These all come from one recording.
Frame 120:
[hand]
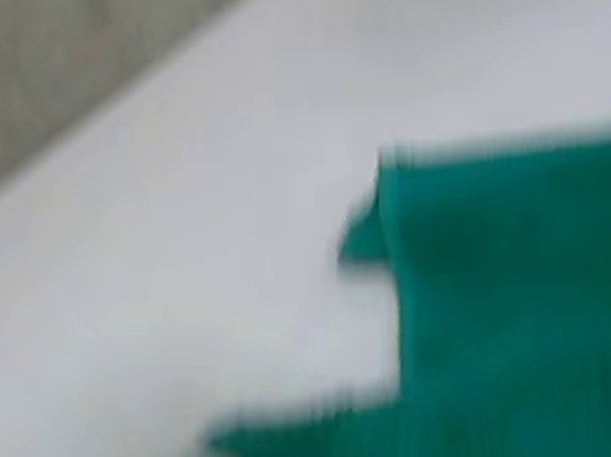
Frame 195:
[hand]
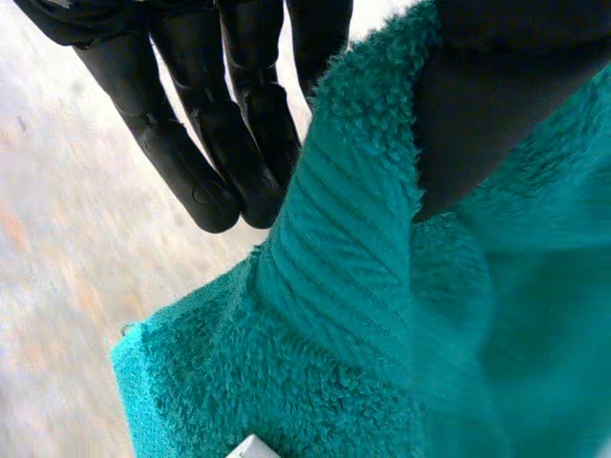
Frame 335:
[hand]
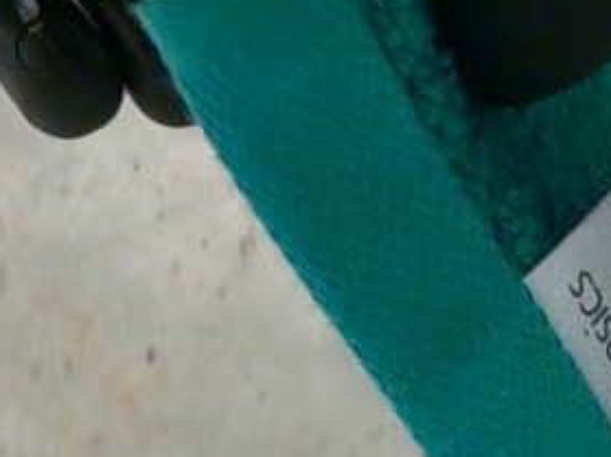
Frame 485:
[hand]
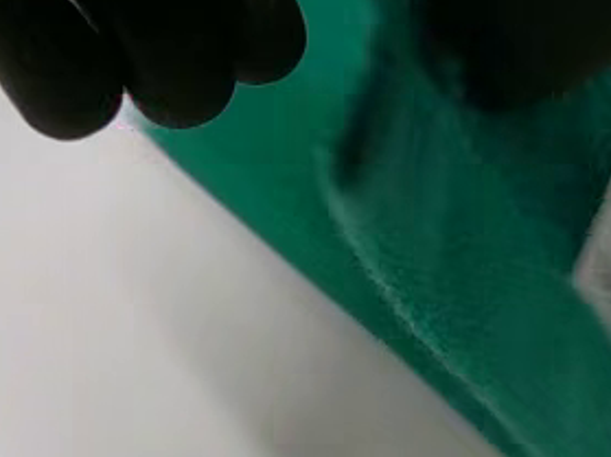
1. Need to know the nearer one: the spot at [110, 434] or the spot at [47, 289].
spot at [110, 434]
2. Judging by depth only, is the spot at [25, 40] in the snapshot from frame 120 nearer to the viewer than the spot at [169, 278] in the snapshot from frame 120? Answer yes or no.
No
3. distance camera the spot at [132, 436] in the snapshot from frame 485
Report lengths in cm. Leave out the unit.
34.1
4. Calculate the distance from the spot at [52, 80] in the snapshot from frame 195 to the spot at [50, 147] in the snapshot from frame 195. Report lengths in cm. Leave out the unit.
12.2
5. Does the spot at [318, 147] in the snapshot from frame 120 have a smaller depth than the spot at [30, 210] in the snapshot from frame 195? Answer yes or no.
Yes
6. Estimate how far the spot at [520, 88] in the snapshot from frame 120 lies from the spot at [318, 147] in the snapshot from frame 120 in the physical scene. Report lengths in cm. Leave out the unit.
11.0
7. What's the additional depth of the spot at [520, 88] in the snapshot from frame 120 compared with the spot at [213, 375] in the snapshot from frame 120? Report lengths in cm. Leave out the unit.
7.2
